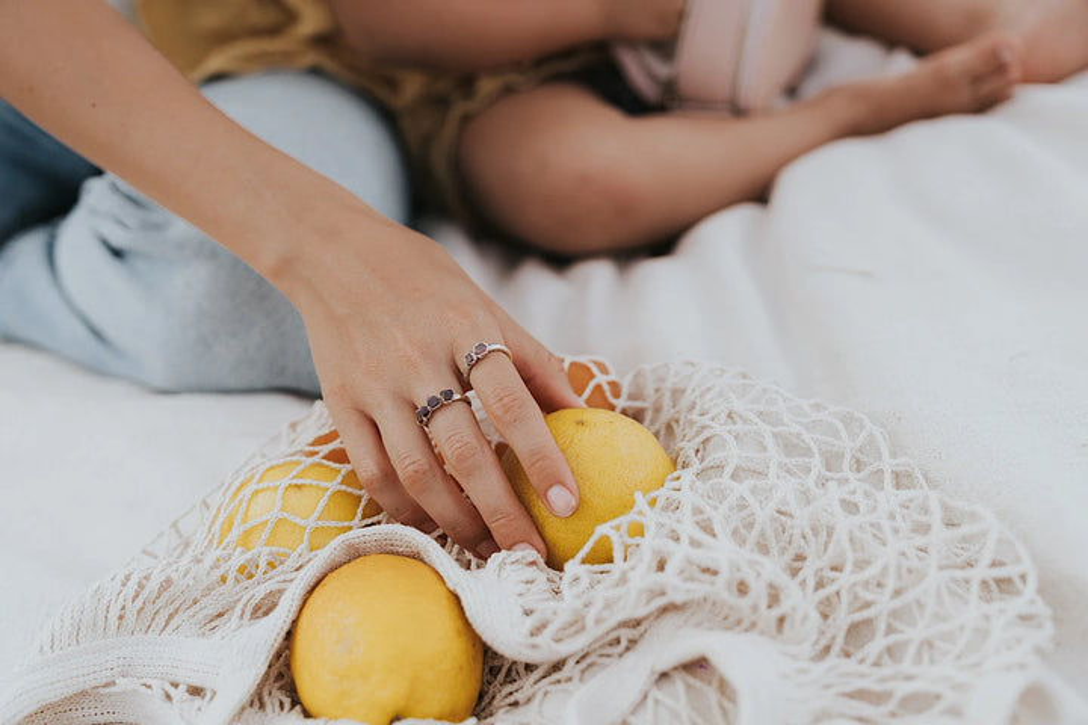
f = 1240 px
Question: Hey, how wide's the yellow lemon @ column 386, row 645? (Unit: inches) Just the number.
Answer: 2.5

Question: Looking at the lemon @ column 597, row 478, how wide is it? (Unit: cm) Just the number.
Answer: 6.2

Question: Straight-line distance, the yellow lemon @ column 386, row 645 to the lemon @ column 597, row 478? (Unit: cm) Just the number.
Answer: 10.0

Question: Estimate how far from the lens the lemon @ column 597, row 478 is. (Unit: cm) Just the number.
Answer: 45.4

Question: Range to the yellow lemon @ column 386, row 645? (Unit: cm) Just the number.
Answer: 40.4

